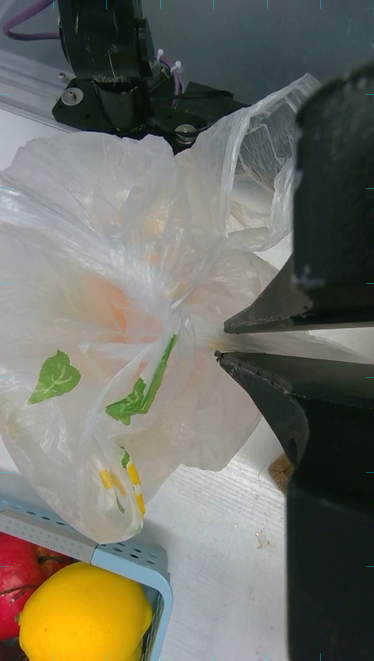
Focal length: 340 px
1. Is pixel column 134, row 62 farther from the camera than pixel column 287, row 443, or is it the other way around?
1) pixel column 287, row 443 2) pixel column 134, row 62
2) pixel column 134, row 62
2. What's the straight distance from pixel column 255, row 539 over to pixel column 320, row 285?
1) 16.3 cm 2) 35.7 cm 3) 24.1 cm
2) 35.7 cm
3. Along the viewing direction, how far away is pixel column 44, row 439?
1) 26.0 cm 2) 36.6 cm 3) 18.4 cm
3) 18.4 cm
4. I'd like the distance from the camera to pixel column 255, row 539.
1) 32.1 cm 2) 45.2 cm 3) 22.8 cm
1) 32.1 cm
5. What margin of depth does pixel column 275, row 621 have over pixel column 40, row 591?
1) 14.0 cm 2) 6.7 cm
2) 6.7 cm
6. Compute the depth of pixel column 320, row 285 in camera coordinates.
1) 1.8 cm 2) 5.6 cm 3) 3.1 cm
3) 3.1 cm
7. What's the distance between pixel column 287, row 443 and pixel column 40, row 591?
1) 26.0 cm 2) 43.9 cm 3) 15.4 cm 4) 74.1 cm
1) 26.0 cm
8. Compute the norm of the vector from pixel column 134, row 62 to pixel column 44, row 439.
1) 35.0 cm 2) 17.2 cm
1) 35.0 cm
